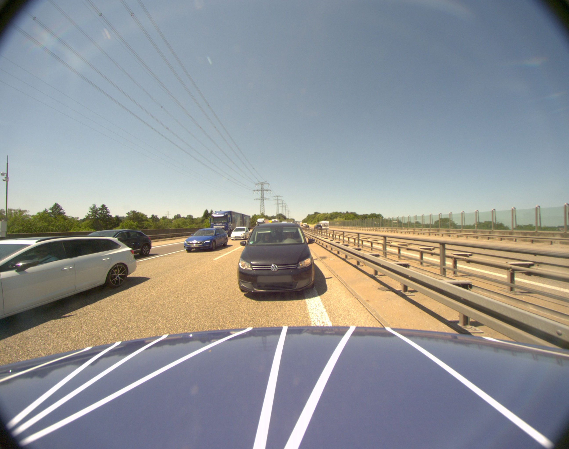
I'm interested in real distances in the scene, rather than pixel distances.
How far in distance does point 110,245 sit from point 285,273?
5.12 m

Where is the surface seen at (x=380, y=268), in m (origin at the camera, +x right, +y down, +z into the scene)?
(1.96, 0.87, 4.15)

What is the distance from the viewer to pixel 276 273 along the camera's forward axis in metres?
3.95

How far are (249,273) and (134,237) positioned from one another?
989 centimetres

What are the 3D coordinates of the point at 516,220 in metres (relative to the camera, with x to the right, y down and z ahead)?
(24.27, -0.63, 21.01)

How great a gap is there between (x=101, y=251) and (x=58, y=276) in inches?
48.8

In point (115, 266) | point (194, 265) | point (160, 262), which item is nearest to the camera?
point (115, 266)

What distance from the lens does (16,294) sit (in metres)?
3.32

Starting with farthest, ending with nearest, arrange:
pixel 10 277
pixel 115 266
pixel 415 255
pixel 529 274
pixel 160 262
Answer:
pixel 160 262, pixel 415 255, pixel 115 266, pixel 529 274, pixel 10 277

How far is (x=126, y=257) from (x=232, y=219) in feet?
81.9

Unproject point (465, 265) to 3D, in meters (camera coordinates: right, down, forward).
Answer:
(4.40, 0.94, 4.89)

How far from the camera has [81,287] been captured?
436 cm

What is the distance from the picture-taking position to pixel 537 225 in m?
19.1

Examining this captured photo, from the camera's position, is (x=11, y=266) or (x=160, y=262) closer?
(x=11, y=266)

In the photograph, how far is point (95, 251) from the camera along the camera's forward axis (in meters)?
4.92

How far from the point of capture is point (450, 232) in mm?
29030

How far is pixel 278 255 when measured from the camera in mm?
4588

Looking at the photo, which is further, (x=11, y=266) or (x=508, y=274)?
(x=508, y=274)

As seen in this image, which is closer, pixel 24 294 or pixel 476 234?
pixel 24 294

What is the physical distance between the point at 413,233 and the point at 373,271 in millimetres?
39799

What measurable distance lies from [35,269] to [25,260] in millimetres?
333

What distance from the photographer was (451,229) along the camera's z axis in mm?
29143

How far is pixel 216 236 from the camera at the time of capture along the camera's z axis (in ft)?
44.6
